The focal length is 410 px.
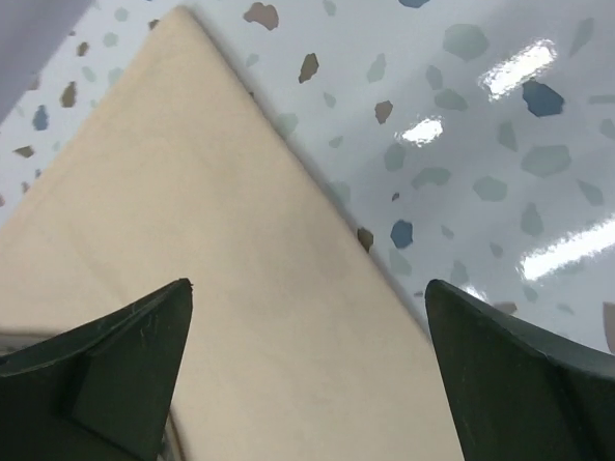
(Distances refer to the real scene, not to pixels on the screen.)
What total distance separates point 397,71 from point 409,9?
0.027 m

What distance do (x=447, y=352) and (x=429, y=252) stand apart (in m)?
0.095

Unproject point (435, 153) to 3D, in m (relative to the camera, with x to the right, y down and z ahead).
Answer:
(0.063, -0.038, 0.202)

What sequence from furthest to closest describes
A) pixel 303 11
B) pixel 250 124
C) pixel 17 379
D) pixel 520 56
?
pixel 250 124 > pixel 303 11 > pixel 520 56 > pixel 17 379

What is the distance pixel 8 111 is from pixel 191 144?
0.152 m

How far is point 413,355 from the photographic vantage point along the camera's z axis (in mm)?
232

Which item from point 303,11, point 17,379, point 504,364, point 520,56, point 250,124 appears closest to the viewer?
point 17,379

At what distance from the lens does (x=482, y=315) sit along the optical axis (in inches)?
4.10

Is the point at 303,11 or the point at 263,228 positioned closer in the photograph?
the point at 303,11

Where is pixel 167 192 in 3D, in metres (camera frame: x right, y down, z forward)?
(-0.089, -0.024, 0.259)

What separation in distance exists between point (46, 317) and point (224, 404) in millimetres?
168

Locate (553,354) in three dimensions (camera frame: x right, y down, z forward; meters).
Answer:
(0.048, 0.024, 0.078)

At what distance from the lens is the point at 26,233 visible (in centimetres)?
31.3

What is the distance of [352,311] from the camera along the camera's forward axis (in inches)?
9.36

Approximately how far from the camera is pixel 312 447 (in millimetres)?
273

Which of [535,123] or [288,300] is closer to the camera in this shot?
[535,123]

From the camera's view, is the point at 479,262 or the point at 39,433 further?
the point at 479,262

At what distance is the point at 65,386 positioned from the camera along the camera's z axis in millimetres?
73

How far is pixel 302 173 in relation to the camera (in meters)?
0.227

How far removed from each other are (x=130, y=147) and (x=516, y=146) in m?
0.223

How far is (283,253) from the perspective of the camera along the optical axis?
0.243 m

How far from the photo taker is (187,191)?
0.254 metres

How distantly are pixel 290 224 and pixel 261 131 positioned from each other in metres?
0.055
